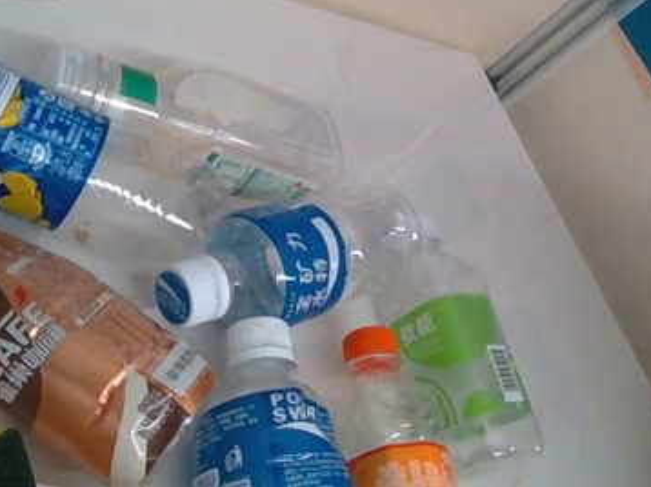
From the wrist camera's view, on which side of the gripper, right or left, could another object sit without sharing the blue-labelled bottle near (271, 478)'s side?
right

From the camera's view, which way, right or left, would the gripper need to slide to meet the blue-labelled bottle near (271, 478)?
left

